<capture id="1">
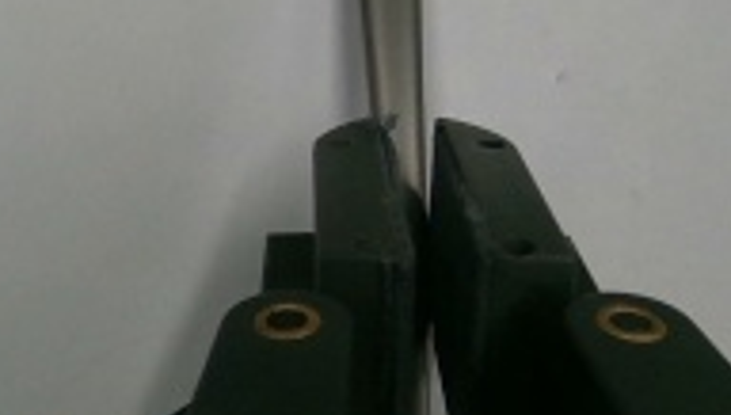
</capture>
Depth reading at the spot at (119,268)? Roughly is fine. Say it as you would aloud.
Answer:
One hundred fifteen millimetres
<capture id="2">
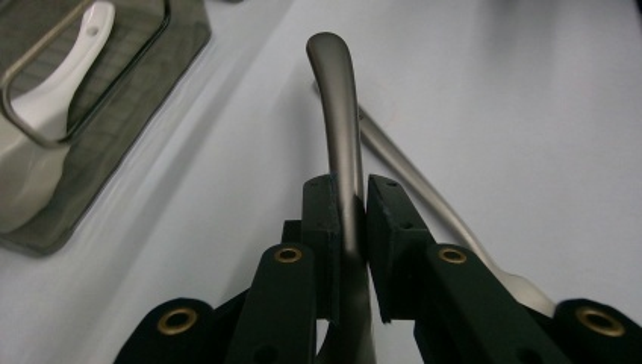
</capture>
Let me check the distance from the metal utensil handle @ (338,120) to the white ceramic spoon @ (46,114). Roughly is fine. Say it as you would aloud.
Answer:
One hundred thirty-four millimetres
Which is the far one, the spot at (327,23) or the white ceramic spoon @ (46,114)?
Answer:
The spot at (327,23)
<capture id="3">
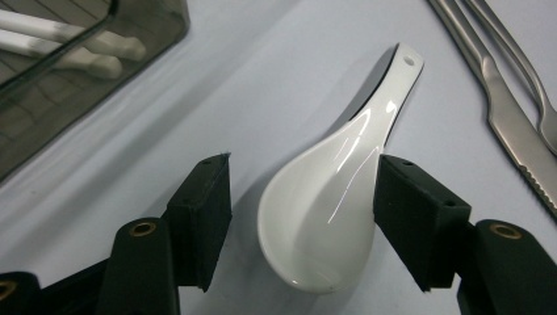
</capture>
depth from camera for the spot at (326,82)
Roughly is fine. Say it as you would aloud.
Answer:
One hundred forty-two millimetres
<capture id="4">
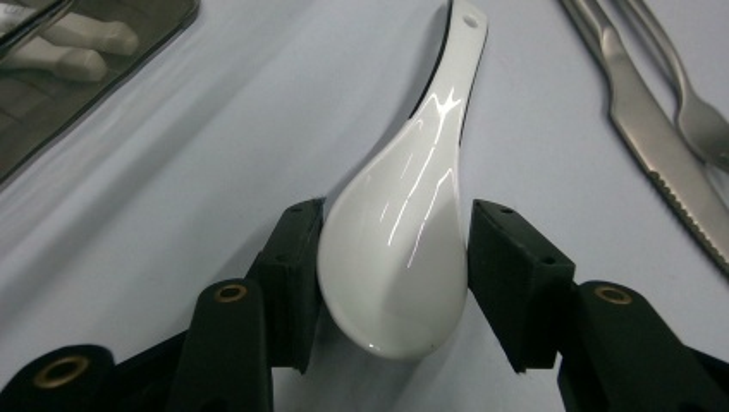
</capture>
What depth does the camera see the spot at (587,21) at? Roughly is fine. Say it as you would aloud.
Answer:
One hundred fifty-four millimetres
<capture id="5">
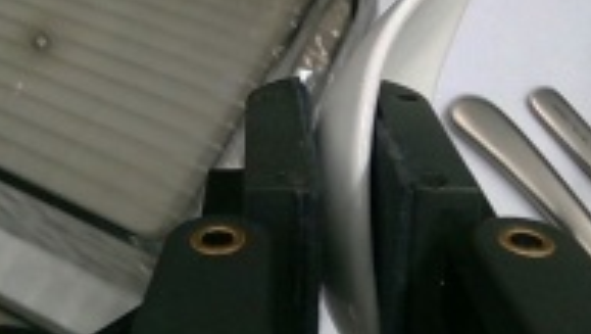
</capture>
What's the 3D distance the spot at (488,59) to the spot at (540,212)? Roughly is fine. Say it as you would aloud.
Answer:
Sixty-seven millimetres
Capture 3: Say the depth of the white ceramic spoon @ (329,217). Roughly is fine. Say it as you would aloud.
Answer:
Ninety-eight millimetres
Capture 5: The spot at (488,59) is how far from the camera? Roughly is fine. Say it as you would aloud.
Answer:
Two hundred sixty-five millimetres
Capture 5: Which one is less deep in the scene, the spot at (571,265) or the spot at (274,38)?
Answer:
The spot at (571,265)
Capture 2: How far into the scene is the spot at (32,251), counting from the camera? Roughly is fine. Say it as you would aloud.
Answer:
One hundred thirty-three millimetres
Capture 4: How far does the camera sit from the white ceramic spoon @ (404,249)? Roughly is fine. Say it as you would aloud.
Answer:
Ninety-two millimetres
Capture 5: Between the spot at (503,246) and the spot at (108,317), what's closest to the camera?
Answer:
The spot at (503,246)
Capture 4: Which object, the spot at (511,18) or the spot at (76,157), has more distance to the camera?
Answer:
The spot at (511,18)
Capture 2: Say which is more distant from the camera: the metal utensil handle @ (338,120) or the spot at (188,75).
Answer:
The spot at (188,75)
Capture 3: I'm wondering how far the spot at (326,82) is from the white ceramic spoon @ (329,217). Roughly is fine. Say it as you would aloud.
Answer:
Seventy-three millimetres
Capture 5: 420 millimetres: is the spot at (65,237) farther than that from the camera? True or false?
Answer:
False
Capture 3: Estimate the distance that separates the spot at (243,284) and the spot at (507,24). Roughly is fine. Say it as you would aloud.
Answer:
Two hundred twelve millimetres
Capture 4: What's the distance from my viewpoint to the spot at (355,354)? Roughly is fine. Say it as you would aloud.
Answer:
One hundred six millimetres
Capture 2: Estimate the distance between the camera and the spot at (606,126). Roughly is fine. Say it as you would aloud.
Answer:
One hundred seventy-eight millimetres
